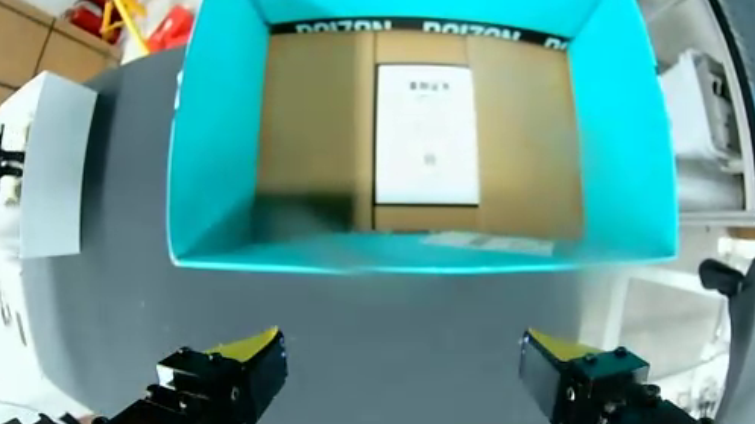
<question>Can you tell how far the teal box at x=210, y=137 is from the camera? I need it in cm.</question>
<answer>24.0 cm</answer>
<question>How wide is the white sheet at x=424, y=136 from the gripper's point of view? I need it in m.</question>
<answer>0.111 m</answer>
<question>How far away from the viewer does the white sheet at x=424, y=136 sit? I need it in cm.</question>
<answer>34.5 cm</answer>
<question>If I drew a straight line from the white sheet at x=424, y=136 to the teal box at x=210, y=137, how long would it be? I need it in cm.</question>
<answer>22.1 cm</answer>
